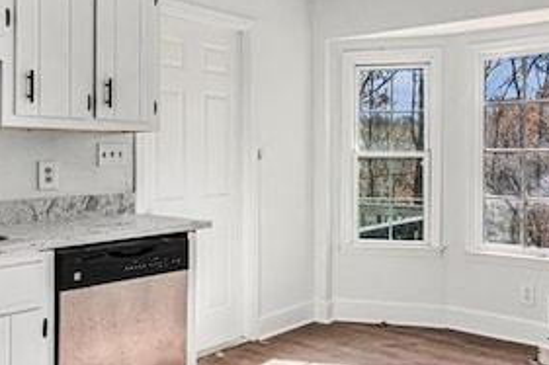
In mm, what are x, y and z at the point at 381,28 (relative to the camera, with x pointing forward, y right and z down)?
(4301, 782, -1114)

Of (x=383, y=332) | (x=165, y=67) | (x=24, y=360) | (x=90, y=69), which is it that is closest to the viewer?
(x=24, y=360)

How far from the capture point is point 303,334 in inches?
173

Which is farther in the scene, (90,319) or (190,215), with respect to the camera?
(190,215)

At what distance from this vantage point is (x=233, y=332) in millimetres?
4221

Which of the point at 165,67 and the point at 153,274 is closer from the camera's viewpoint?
the point at 153,274

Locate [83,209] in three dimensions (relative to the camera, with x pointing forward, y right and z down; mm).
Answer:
(3166, -951, 133)

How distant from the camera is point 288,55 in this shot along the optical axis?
451 cm

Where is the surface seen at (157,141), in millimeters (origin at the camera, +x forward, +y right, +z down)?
(3677, -683, -248)

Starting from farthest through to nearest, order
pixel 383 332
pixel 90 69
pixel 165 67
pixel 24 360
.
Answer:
pixel 383 332
pixel 165 67
pixel 90 69
pixel 24 360

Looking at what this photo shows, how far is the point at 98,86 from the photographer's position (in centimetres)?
291

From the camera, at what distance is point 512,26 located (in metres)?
3.99

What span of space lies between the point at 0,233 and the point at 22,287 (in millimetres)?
370

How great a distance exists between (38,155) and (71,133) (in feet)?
0.66

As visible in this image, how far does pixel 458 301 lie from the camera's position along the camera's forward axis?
14.4 ft

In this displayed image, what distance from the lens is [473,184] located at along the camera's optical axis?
4.29 m

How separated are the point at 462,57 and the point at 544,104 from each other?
68cm

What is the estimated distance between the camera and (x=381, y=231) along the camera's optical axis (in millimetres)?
4642

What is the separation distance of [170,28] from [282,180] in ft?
4.51

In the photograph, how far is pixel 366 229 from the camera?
4.68 meters

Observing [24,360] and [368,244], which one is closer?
[24,360]

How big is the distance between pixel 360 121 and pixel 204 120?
4.32 feet

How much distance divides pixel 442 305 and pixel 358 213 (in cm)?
92
